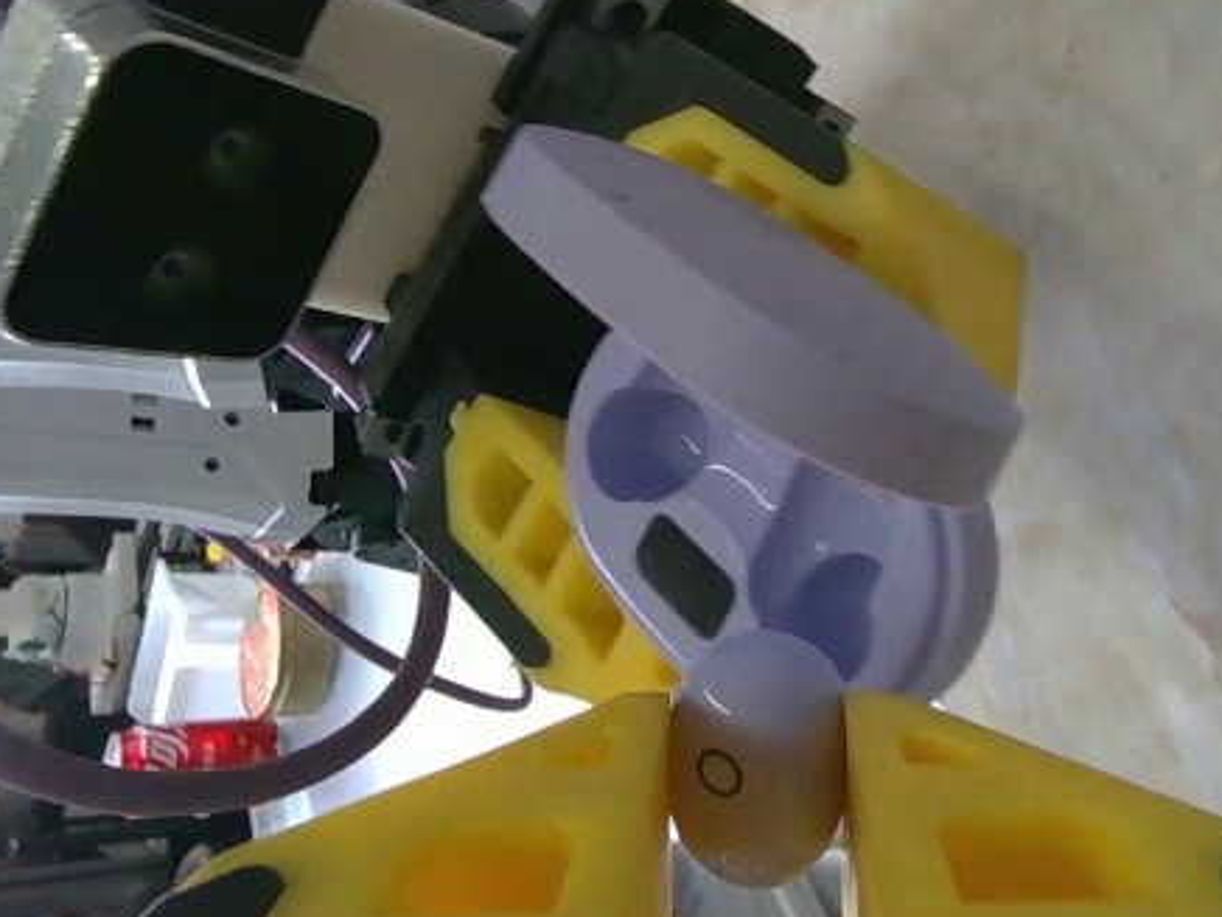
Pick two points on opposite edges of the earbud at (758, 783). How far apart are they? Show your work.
Actual size ≈ 2.0 cm
Endpoints: (758, 632), (758, 887)
Apparent size = 887 - 632 = 255 px
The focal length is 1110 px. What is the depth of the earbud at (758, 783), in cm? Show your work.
Depth = focal length * actual size / apparent size = 1110 * 2.0 / 255 = 8.7 cm
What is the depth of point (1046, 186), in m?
0.356
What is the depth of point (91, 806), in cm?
18.0
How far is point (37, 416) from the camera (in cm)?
37.7
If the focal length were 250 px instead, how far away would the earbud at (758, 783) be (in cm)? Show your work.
Depth = focal length * actual size / apparent size = 250 * 2.0 / 255 = 2.0 cm
